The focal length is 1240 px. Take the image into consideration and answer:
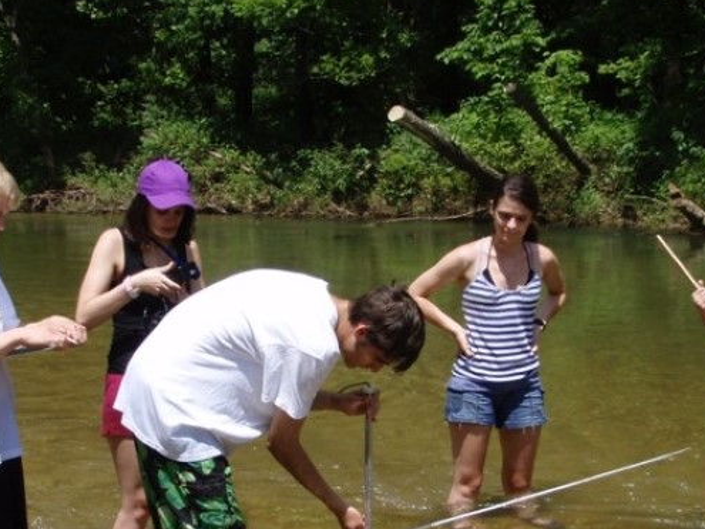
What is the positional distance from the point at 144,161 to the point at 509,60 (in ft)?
35.0

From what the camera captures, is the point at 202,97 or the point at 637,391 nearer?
the point at 637,391

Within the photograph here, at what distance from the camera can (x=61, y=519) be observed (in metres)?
6.67

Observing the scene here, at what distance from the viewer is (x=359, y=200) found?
29048mm

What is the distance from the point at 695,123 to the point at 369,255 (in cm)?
889

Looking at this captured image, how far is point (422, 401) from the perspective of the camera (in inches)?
384

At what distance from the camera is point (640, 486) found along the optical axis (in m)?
7.27

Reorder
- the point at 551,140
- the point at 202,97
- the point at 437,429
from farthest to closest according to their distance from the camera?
1. the point at 202,97
2. the point at 551,140
3. the point at 437,429

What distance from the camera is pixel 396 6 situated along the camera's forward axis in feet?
113

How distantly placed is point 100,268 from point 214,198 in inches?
1025

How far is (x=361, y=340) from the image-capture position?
4132 millimetres

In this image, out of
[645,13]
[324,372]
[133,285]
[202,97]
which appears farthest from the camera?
[202,97]

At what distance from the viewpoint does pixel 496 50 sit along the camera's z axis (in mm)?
27856

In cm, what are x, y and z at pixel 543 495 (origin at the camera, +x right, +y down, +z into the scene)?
(103, 124, 663)

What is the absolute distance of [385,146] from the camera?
3066 cm

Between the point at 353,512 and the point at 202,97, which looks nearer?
the point at 353,512

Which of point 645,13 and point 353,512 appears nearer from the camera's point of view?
point 353,512

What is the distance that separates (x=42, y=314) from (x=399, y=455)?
7148 millimetres

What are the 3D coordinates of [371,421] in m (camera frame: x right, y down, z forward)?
(0.07, 0.61, 4.81)

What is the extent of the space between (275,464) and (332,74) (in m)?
25.4

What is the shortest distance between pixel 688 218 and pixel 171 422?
19327mm

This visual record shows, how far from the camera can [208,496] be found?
433 cm

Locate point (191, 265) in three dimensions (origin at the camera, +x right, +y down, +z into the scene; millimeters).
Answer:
(-737, 7, 5654)
